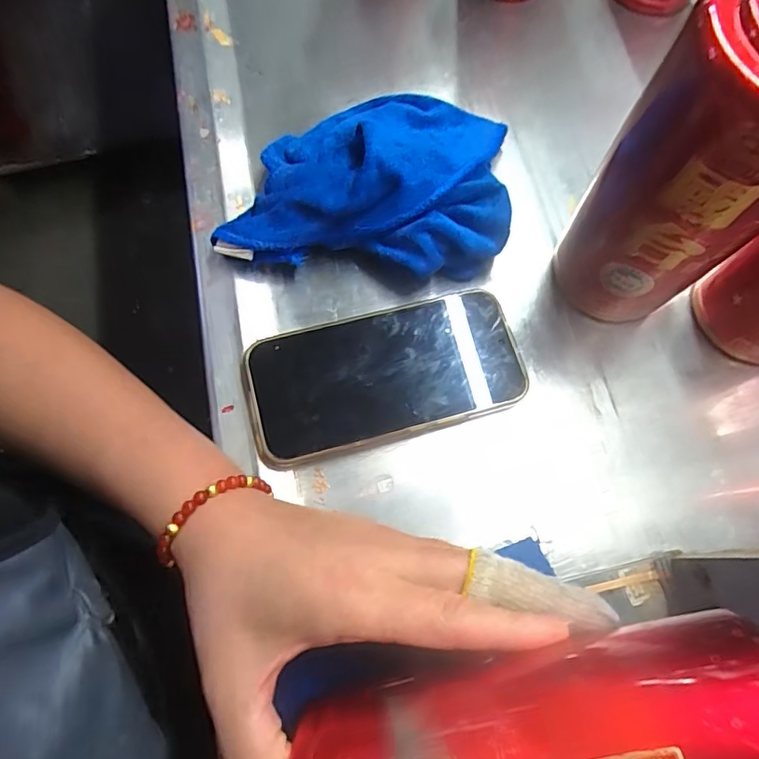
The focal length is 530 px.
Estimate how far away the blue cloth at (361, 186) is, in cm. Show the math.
Opposite edges: (217, 227), (502, 250)
Real size across the line of sight ~ 18.1 cm
Apparent size = sqrt((502 - 217)**2 + (250 - 227)**2) = 286 px
Distance from the camera = focal length * real size / apparent size = 530 * 18.1 / 286 = 33.5 cm
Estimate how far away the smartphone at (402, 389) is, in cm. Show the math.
Opposite edges: (251, 411), (514, 340)
Real size across the line of sight ~ 15.9 cm
Apparent size = sqrt((514 - 251)**2 + (411 - 340)**2) = 272 px
Distance from the camera = focal length * real size / apparent size = 530 * 15.9 / 272 = 31.0 cm
